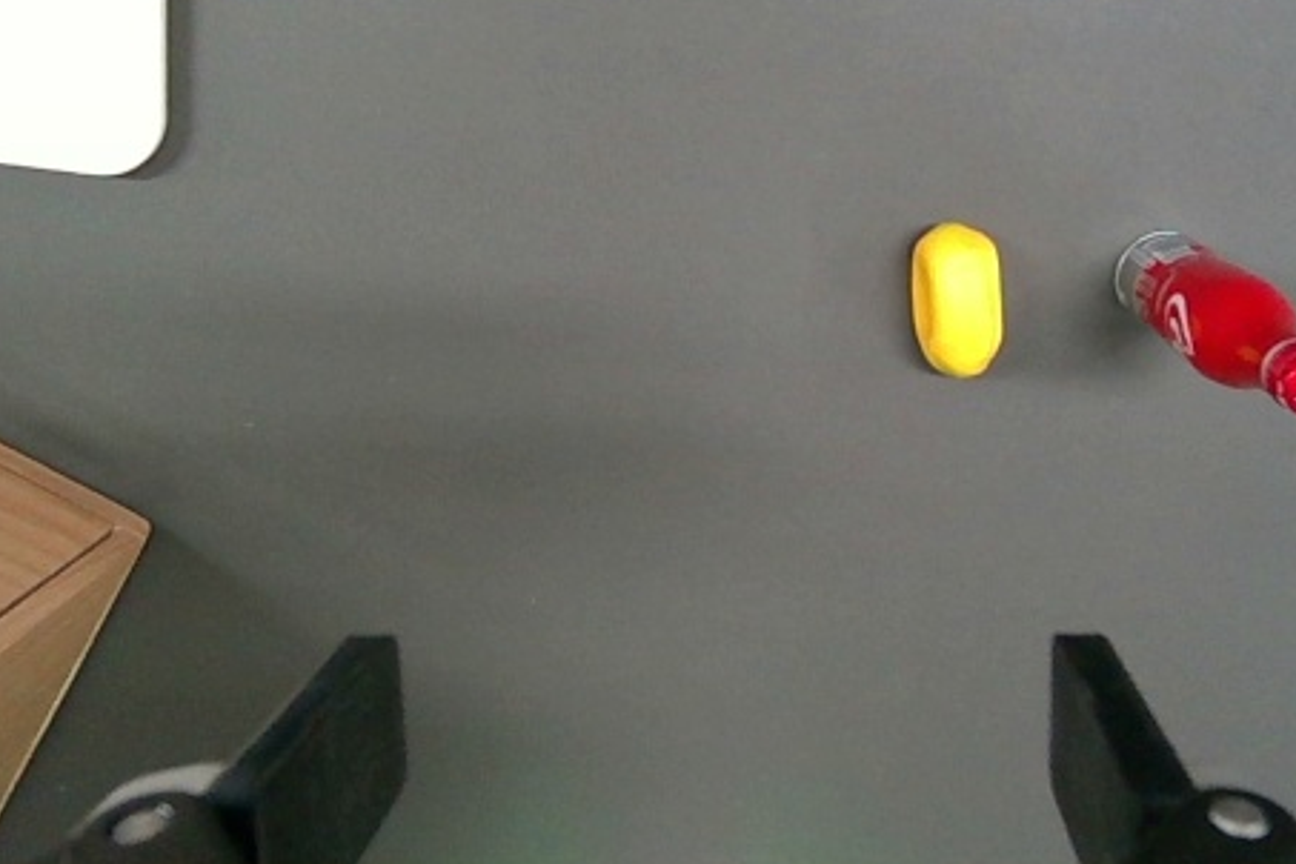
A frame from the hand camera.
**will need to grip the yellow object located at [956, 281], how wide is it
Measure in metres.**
0.045 m

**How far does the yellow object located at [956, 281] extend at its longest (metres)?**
0.077 m

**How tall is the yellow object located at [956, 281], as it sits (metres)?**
0.046 m

